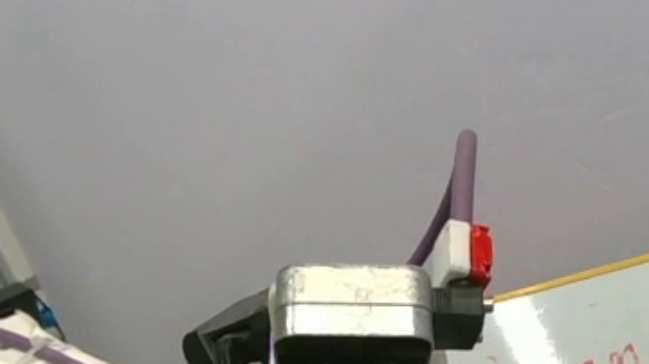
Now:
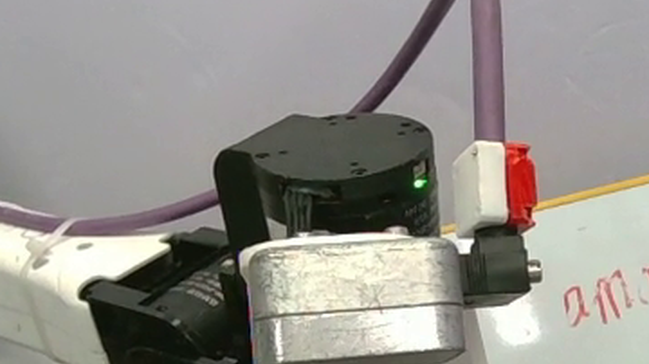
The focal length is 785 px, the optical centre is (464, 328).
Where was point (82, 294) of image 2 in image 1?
moved
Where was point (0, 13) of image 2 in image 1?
[52, 120]
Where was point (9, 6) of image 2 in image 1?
[60, 113]
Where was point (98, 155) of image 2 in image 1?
[137, 246]
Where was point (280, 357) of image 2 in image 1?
moved
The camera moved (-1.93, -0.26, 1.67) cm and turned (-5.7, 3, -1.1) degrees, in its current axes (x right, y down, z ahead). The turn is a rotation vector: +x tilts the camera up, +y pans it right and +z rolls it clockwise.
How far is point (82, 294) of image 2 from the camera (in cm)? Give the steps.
In image 1: it moved, so can't triangulate
Estimated depth: about 31.3 cm
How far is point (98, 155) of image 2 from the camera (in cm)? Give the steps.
In image 1: (137, 246)
Lens distortion: small
Without the rotation = (137, 246) rotated by (5.7, -3, 1.1) degrees = (84, 156)
Disparity in x = 84 - 98 = -14 px
Pixels from centre = 84 - 464 = -380 px
Depth = (focal length * move right - pixels from centre * move ahead) / disparity = (785 * (-1.93) - (-380) * 1.67) / (-14) = (-1515.05 - (-634.6)) / (-14) = -880.45 / (-14) = 62.9 cm
